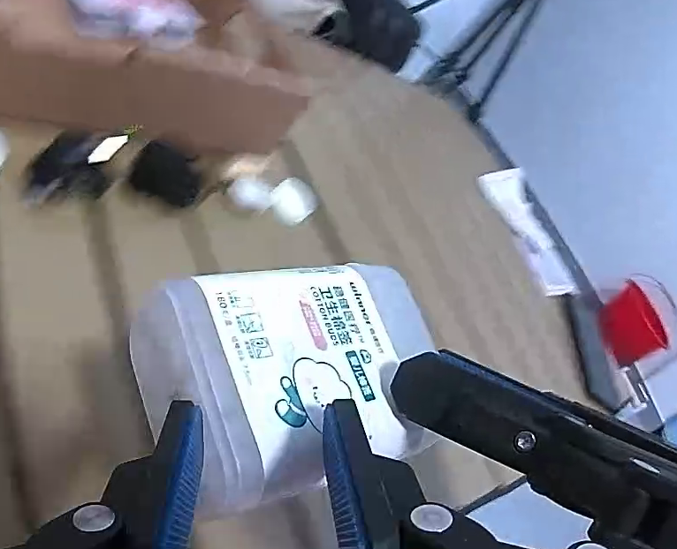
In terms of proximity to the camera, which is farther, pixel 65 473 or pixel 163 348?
pixel 65 473

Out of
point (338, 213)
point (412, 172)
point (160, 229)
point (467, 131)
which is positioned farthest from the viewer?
point (467, 131)

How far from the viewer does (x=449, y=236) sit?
0.512 metres

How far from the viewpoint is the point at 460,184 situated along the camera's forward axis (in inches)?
24.64

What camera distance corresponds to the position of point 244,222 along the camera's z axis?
13.00 inches

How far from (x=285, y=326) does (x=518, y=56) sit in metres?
2.722

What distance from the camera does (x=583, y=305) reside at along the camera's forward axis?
0.642m

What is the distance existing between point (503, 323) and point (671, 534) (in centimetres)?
41.1

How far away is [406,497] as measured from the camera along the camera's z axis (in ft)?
0.289

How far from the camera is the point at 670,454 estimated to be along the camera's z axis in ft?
0.527

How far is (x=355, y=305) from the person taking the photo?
160mm

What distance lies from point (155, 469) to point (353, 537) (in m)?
0.035

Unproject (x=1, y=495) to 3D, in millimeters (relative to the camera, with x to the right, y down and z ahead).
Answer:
(-117, 80, 154)

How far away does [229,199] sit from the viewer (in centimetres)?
33.2

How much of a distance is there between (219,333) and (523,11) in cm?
127.5

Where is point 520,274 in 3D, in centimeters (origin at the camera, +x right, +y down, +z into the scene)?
(20.2, 0.0, 58.2)

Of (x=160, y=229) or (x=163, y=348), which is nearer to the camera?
(x=163, y=348)

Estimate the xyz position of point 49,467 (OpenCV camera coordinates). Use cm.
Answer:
(-10.6, 7.3, 17.3)

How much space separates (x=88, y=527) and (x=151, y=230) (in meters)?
0.227

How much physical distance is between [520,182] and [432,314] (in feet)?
1.285

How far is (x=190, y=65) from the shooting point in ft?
0.878

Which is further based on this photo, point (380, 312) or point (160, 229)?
point (160, 229)

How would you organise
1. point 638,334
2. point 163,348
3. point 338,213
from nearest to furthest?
point 163,348 → point 338,213 → point 638,334
